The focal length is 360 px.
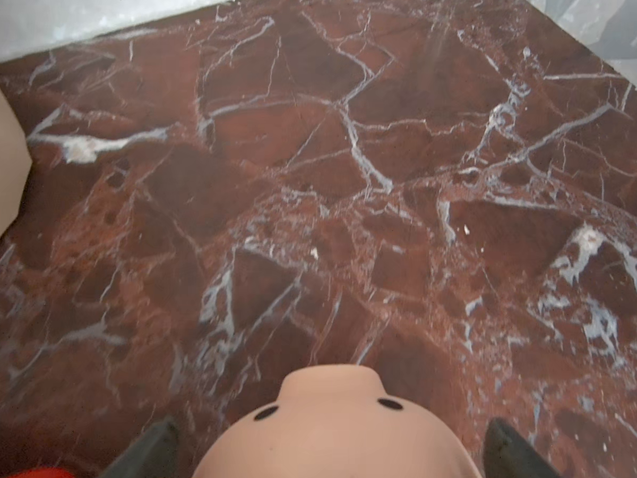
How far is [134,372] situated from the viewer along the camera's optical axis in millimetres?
181

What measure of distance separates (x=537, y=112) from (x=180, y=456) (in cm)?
33.7

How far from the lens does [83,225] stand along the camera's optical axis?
0.704ft

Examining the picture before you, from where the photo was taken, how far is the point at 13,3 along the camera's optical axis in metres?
0.276

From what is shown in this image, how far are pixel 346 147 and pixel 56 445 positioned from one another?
0.736 feet

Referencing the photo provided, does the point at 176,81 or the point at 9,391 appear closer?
the point at 9,391

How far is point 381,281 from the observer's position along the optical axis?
0.213 metres

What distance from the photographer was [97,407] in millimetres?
173

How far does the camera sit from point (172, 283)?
0.203 metres

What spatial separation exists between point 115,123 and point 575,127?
0.356m

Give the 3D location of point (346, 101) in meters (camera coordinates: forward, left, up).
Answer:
(0.279, -0.022, 0.101)

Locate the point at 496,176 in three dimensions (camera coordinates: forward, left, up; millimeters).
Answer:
(257, -131, 43)

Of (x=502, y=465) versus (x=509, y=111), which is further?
(x=509, y=111)

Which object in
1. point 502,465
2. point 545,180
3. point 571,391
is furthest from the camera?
point 545,180

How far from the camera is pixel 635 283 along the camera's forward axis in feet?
0.744

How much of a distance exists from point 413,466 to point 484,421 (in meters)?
0.130

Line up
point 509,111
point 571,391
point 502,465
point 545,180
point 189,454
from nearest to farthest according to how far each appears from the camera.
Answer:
point 502,465, point 189,454, point 571,391, point 545,180, point 509,111

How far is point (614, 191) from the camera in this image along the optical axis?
0.856 ft

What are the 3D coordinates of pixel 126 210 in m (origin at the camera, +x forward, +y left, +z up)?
(0.221, 0.117, 0.017)

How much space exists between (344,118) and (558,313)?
0.189 meters

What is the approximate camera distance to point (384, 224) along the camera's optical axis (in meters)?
0.231

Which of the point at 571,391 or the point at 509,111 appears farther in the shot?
the point at 509,111

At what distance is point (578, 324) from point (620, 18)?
1.165 ft
